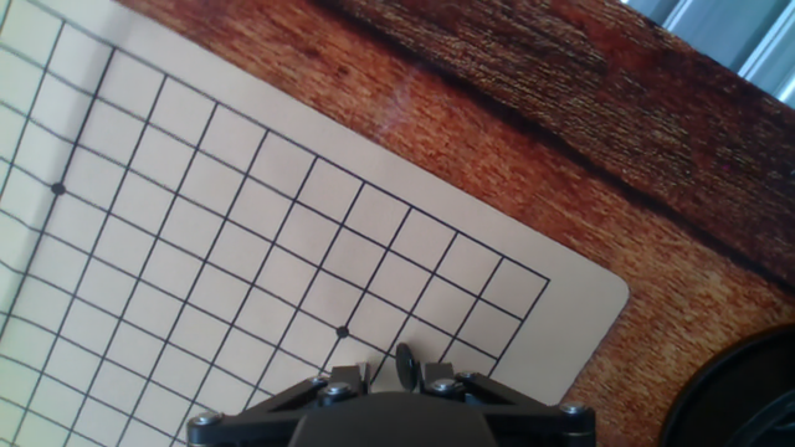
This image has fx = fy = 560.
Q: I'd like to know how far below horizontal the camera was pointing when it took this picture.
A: About 77 deg.
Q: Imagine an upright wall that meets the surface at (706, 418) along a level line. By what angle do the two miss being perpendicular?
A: About 90 deg.
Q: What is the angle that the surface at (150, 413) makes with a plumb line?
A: About 89 deg.
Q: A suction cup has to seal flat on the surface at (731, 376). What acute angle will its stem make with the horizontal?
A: About 2 deg.
